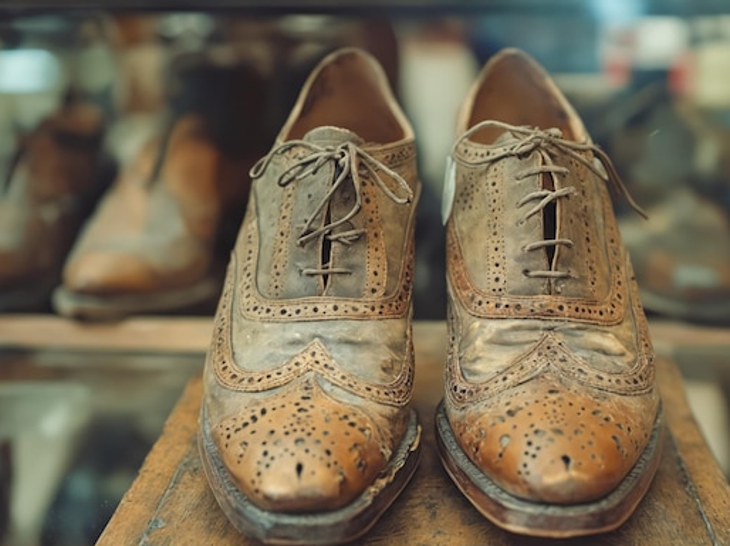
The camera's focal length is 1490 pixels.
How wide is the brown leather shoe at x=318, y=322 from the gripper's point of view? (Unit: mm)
roughly 91 millimeters
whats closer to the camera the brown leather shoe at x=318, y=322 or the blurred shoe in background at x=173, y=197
the brown leather shoe
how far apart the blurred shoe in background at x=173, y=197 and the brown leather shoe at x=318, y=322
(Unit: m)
roughly 0.290 meters
